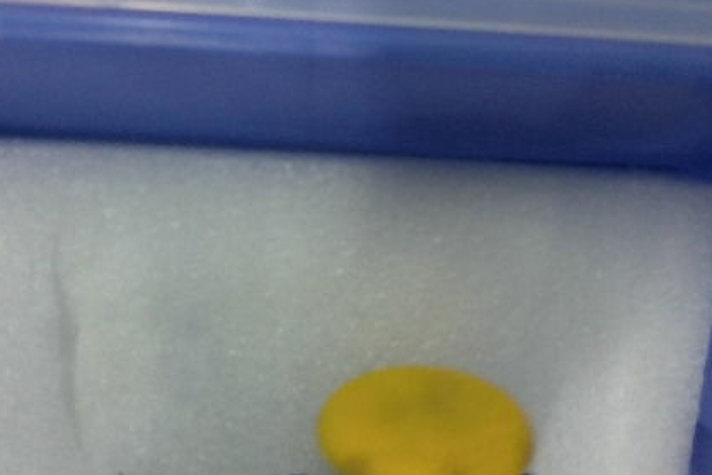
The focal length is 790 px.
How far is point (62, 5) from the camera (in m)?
0.111
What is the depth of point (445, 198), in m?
0.158
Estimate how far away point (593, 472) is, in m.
0.172
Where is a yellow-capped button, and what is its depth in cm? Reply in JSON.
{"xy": [419, 438], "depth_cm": 14.8}
